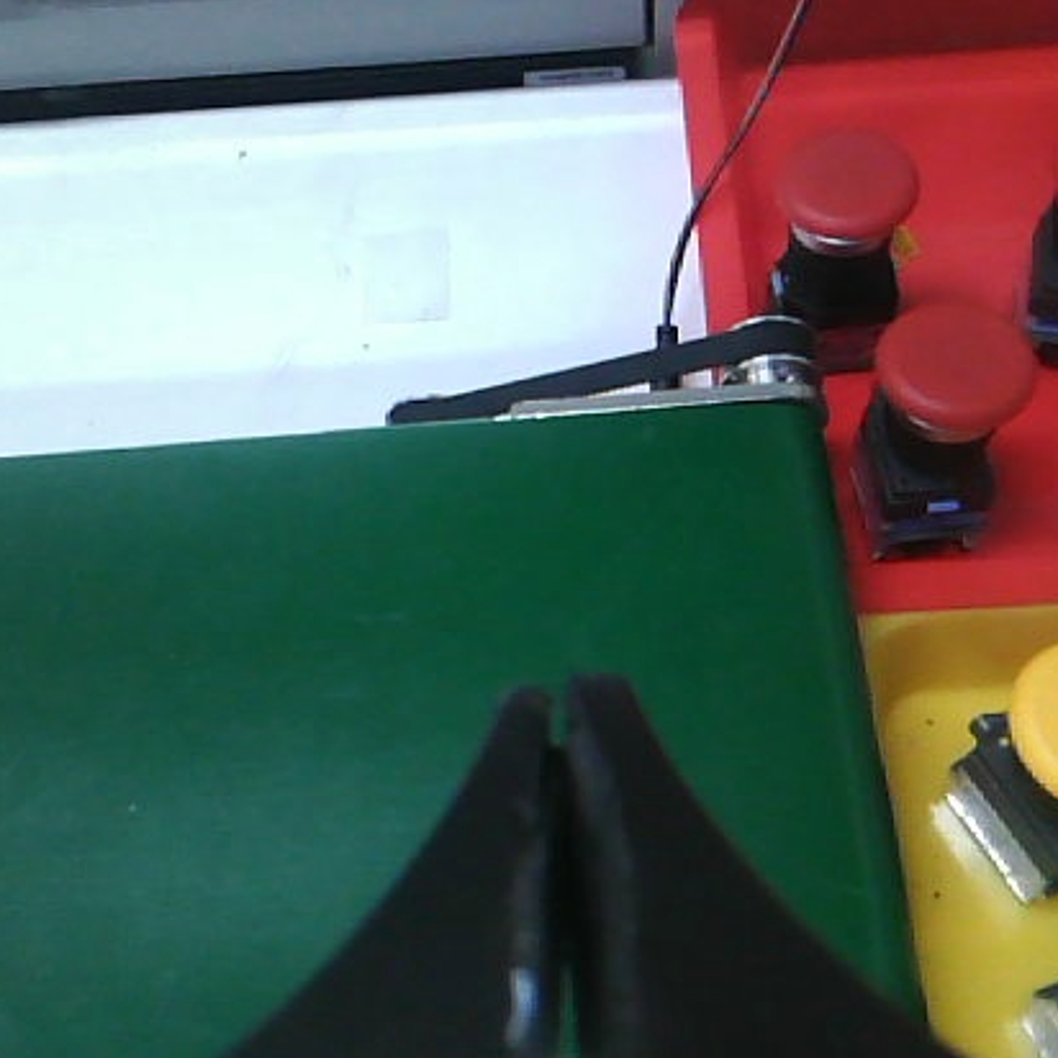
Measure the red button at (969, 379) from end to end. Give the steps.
Real size: about 3.5 cm
Edge pixels: (905, 315), (1006, 417)
Size in the image = sqrt((1006 - 905)^2 + (417 - 315)^2) = 144 px
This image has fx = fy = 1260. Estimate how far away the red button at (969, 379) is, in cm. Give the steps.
Distance = focal length * real size / size in the image = 1260 * 3.5 / 144 = 30.6 cm
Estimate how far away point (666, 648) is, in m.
0.28
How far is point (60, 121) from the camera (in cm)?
49.0
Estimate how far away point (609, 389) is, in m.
0.33
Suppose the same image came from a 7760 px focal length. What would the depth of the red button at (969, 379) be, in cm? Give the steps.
Distance = focal length * real size / size in the image = 7760 * 3.5 / 144 = 188.6 cm
